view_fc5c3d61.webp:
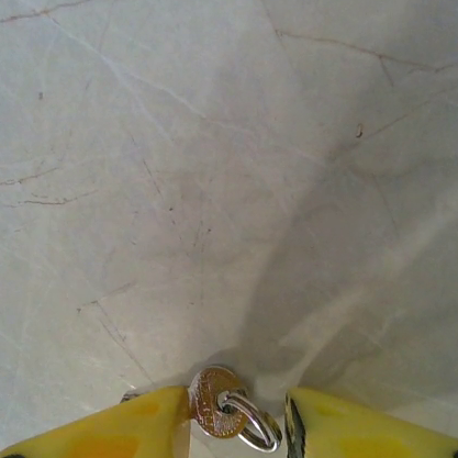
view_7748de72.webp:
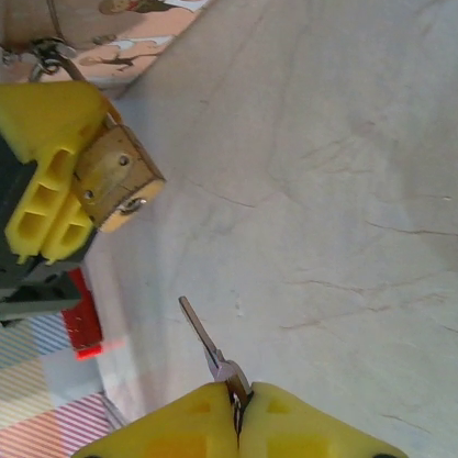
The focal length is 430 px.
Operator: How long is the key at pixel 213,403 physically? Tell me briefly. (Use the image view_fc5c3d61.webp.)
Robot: 2.1 cm or so.
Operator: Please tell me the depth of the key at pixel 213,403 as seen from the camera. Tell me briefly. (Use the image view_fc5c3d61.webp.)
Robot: 9.3 cm from the camera.
